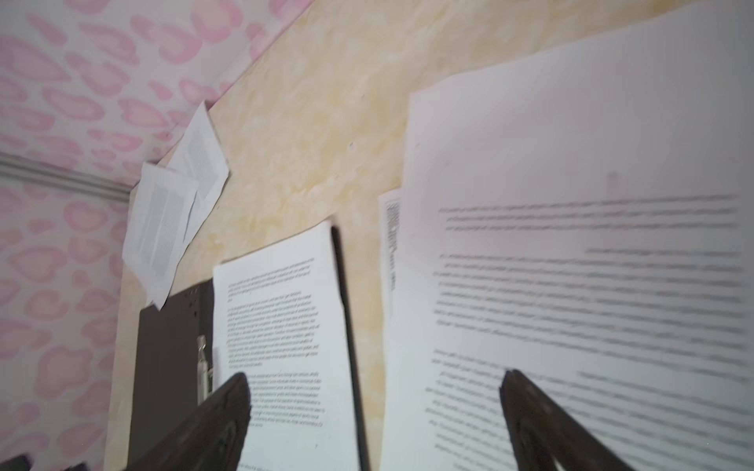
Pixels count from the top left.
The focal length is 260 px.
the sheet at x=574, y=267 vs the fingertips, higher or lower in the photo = higher
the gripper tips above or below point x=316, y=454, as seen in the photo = above
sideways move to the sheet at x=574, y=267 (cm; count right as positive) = 11.9
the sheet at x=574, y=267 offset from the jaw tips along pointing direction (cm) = 6.7
